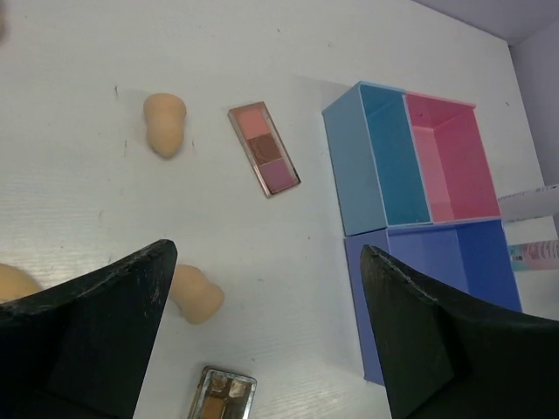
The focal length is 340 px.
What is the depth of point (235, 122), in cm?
37.0
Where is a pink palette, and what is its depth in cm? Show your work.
Position in the image: (251, 120)
Opposite edges: (244, 106), (284, 190)
Span in the image = sqrt((284 - 244)^2 + (190 - 106)^2) = 93 px
Physical span ≈ 10.4 cm
Depth = focal length * physical span / span in the image = 340 * 10.4 / 93 = 38.0 cm
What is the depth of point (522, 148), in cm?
69.0
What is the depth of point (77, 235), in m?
0.283
